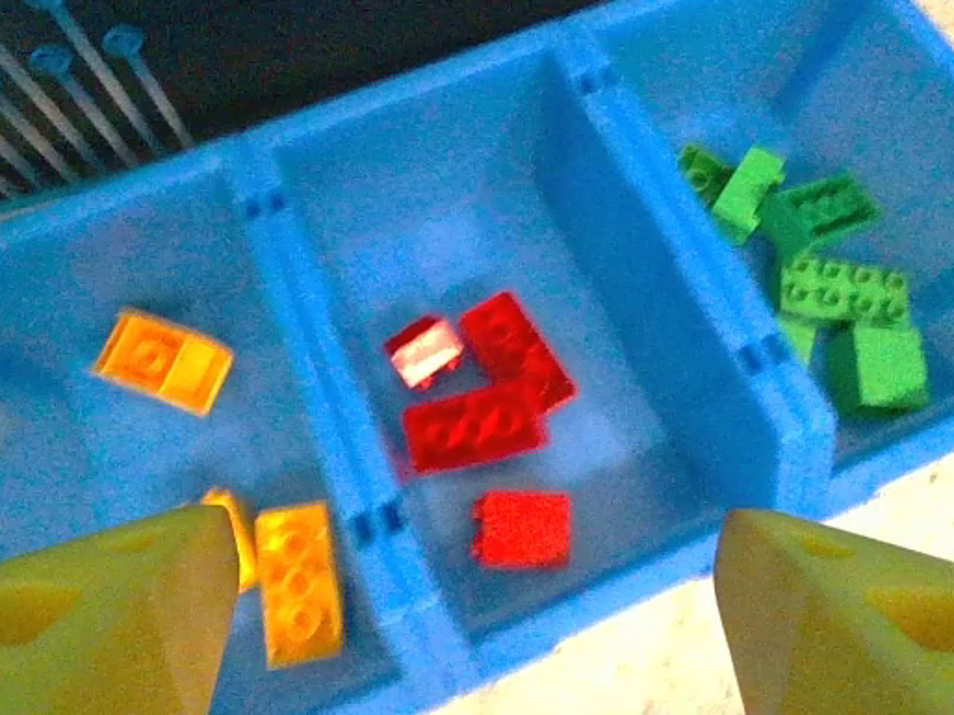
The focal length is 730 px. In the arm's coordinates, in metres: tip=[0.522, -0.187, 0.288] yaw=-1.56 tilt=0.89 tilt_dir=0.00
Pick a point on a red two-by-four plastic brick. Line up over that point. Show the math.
Red two-by-four plastic brick: at (522, 524)
Where the gripper would land: (469, 585)
Offset right in the picture ≈ 0.024 m
Offset up in the picture ≈ 0.025 m
Picture right, in the arm's axes = (cos(yaw), sin(yaw)) = (cos(-1.56), sin(-1.56)) = (0.011, -1.000)
Picture up, in the arm's axes = (-sin(yaw), cos(yaw)) = (1.000, 0.011)
Move = offset right × picture right + offset up × picture up = 0.024 × (0.011, -1.000) + 0.025 × (1.000, 0.011) = (0.025, -0.024) m
New position = tip + move = (0.522, -0.187) + (0.025, -0.024) = (0.547, -0.211) m
Distance to move = √(0.025² + (-0.024)²) = 0.035 m
Lined up before moving (within 0.02 m)? 0.035 ≥ 0.02, so no
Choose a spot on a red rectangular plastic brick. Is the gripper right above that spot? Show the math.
Red rectangular plastic brick: at (505, 338)
Where the gripper would land: (469, 585)
Offset right in the picture ≈ 0.018 m
Offset up in the picture ≈ 0.114 m
Picture right, in the arm's axes = (cos(yaw), sin(yaw)) = (cos(-1.56), sin(-1.56)) = (0.011, -1.000)
Picture up, in the arm's axes = (-sin(yaw), cos(yaw)) = (1.000, 0.011)
Move = offset right × picture right + offset up × picture up = 0.018 × (0.011, -1.000) + 0.114 × (1.000, 0.011) = (0.114, -0.017) m
New position = tip + move = (0.522, -0.187) + (0.114, -0.017) = (0.636, -0.204) m
Distance to move = √(0.114² + (-0.017)²) = 0.115 m
Lined up (within 0.02 m)? 0.115 ≥ 0.02, so no
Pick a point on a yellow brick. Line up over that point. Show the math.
Yellow brick: at (299, 578)
Where the gripper would land: (469, 585)
Offset right in the picture ≈ -0.075 m
Offset up in the picture ≈ 0.002 m
Picture right, in the arm's axes = (cos(yaw), sin(yaw)) = (cos(-1.56), sin(-1.56)) = (0.011, -1.000)
Picture up, in the arm's axes = (-sin(yaw), cos(yaw)) = (1.000, 0.011)
Move = offset right × picture right + offset up × picture up = -0.075 × (0.011, -1.000) + 0.002 × (1.000, 0.011) = (0.001, 0.075) m
New position = tip + move = (0.522, -0.187) + (0.001, 0.075) = (0.523, -0.112) m
Distance to move = √(0.001² + 0.075²) = 0.075 m
Lined up before moving (within 0.02 m)? 0.075 ≥ 0.02, so no
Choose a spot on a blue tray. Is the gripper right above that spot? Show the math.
Blue tray: at (509, 166)
Where the gripper would land: (469, 585)
Offset right in the picture ≈ 0.021 m
Offset up in the picture ≈ 0.212 m
Picture right, in the arm's axes = (cos(yaw), sin(yaw)) = (cos(-1.56), sin(-1.56)) = (0.011, -1.000)
Picture up, in the arm's axes = (-sin(yaw), cos(yaw)) = (1.000, 0.011)
Move = offset right × picture right + offset up × picture up = 0.021 × (0.011, -1.000) + 0.212 × (1.000, 0.011) = (0.212, -0.019) m
New position = tip + move = (0.522, -0.187) + (0.212, -0.019) = (0.734, -0.206) m
Distance to move = √(0.212² + (-0.019)²) = 0.213 m
Lined up (within 0.02 m)? 0.213 ≥ 0.02, so no
